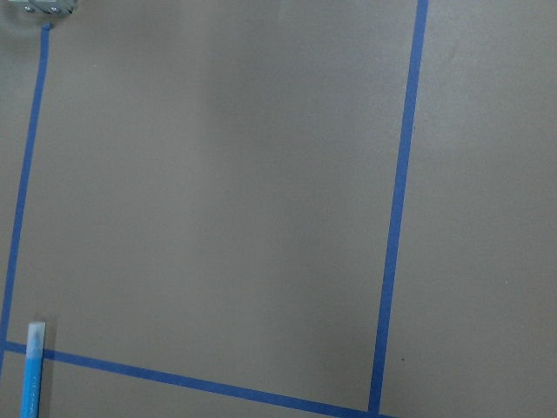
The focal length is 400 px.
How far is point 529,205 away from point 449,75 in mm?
140

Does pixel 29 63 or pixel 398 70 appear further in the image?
pixel 29 63

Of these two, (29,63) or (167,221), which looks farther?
(29,63)

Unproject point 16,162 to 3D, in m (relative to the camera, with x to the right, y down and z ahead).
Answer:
(-0.292, -0.050, 0.447)

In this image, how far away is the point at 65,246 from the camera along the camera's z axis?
1.407 ft

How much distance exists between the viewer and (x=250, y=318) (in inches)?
15.38

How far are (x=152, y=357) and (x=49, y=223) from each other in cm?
18.4

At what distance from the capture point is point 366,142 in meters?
0.385

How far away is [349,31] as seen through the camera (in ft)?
1.300

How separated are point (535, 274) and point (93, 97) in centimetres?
47.2

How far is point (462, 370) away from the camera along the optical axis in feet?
1.168

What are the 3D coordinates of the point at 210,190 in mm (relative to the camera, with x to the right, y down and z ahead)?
(-70, -18, 408)

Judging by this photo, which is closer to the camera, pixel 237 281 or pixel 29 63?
pixel 237 281

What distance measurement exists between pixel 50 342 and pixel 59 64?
0.304 meters

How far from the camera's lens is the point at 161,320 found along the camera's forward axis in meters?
0.405

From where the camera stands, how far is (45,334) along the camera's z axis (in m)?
0.424

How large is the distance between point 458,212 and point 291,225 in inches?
6.05

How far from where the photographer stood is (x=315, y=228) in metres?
0.387

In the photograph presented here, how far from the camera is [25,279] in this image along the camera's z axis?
1.423 ft

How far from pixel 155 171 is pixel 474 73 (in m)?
0.327

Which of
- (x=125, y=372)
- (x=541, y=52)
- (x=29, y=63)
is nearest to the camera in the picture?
(x=541, y=52)

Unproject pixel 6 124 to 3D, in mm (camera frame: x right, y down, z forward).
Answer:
(-309, -94, 453)

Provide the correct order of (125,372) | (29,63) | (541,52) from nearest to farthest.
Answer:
(541,52), (125,372), (29,63)
